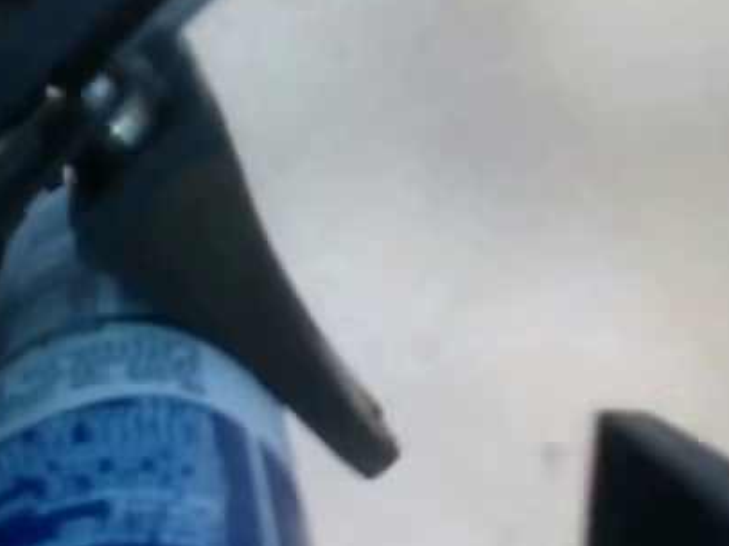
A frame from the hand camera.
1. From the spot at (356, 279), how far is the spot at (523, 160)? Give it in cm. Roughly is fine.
roughly 8 centimeters
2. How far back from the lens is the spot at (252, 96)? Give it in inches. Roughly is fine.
Depth: 20 inches.
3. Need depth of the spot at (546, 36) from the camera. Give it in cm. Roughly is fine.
Looks like 47 centimeters.
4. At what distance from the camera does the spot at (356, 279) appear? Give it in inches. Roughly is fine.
Its depth is about 18 inches.
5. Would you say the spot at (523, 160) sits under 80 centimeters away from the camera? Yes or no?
Yes
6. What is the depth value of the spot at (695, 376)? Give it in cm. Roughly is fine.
I'd estimate 41 centimeters.
